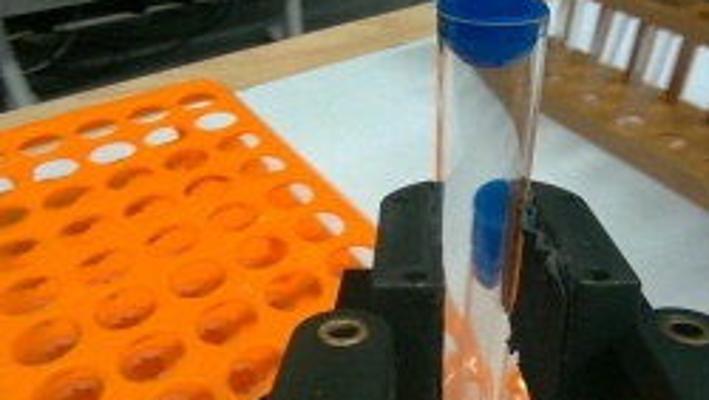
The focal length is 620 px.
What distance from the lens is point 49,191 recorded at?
244 millimetres

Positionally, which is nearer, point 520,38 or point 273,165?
point 520,38

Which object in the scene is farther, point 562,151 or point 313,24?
point 313,24

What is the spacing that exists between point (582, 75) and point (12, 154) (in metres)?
0.316

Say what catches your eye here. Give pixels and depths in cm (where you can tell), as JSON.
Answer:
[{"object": "clear test tube", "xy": [486, 228]}, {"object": "orange rack", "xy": [123, 287], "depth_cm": 20.2}]

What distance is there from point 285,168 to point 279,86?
17.3 cm

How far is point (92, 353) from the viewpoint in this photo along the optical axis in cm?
18.1

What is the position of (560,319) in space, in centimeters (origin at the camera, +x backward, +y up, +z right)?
(-7.2, -1.4, 2.5)

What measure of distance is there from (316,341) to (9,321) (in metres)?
0.156

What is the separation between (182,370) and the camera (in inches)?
6.88

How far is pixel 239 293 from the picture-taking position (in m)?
0.197

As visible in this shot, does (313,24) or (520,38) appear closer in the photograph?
(520,38)

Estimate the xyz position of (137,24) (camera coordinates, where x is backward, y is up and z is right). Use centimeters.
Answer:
(-211.1, 57.4, -70.2)

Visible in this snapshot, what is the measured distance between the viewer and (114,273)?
0.210 m

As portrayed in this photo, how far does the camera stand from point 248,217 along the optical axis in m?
0.229

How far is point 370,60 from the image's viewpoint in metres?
0.442

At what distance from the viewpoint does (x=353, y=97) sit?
0.397 metres

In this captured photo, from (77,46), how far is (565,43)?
189.8 cm
